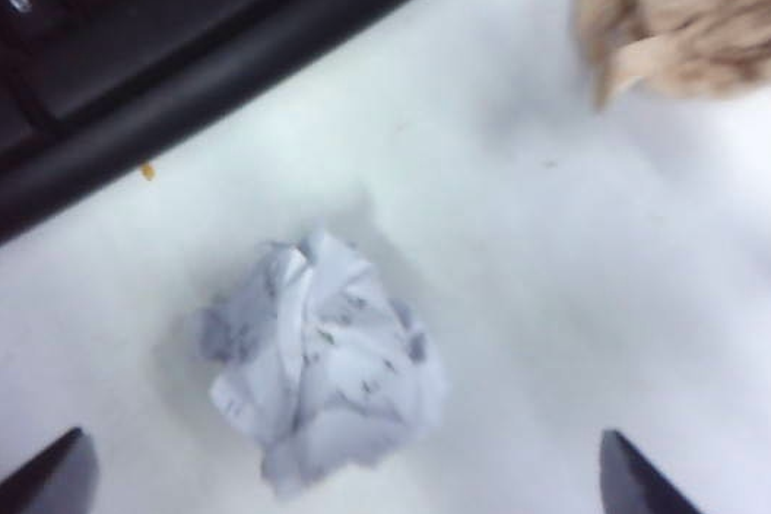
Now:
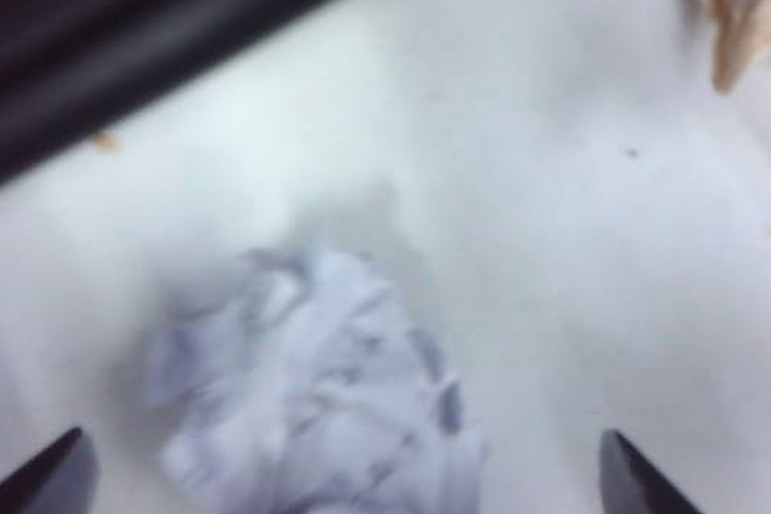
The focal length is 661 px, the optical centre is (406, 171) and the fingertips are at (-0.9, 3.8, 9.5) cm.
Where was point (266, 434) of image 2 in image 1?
[288, 363]
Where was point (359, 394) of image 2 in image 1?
[353, 334]
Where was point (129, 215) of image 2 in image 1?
[167, 225]
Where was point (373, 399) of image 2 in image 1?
[363, 338]
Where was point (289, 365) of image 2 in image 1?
[302, 314]
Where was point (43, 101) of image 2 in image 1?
[100, 140]
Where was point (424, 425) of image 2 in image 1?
[400, 355]
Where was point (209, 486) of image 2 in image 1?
[247, 409]
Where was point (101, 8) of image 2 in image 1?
[147, 68]
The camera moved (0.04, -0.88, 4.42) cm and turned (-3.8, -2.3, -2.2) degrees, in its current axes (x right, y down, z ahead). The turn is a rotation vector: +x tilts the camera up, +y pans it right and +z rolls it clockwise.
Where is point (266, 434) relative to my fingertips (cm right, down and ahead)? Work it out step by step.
Match in image 1: (288, 363)
Lens distortion: small
With the camera's turn undone = (288, 363) rotated by (3.8, 2.3, 2.2) degrees = (311, 311)
Parallax in y = 311 - 434 = -123 px
Pixels from centre = 311 - 171 = 140 px
Depth = (focal length * move down - pixels from centre * move ahead) / parallax = (661 * (-0.88) - 140 * 4.42) / (-123) = (-581.68 - 618.8) / (-123) = -1200.48 / (-123) = 9.8 cm
Right of the camera = (x - centre x) * depth / focal length = (266 - 406) * 9.8 / 661 = -2.1 cm
Down from the camera = (y - centre y) * depth / focal length = (434 - 171) * 9.8 / 661 = 3.9 cm
Offset = (right, down, depth) - fingertips = (-2.1, 3.9, 9.8) - (-0.9, 3.8, 9.5) = (-1.2, 0.1, 0.3) cm
Between the fingers? yes
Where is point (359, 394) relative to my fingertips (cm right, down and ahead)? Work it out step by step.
Match in image 1: (353, 334)
Lens distortion: small
With the camera's turn undone = (353, 334) rotated by (3.8, 2.3, 2.2) degrees = (375, 286)
Parallax in y = 286 - 394 = -108 px
Pixels from centre = 286 - 171 = 115 px
Depth = (focal length * move down - pixels from centre * move ahead) / parallax = (661 * (-0.88) - 115 * 4.42) / (-108) = (-581.68 - 508.3) / (-108) = -1089.98 / (-108) = 10.1 cm
Right of the camera = (x - centre x) * depth / focal length = (359 - 406) * 10.1 / 661 = -0.7 cm
Down from the camera = (y - centre y) * depth / focal length = (394 - 171) * 10.1 / 661 = 3.4 cm
Offset = (right, down, depth) - fingertips = (-0.7, 3.4, 10.1) - (-0.9, 3.8, 9.5) = (0.2, -0.4, 0.6) cm
Between the fingers? maybe
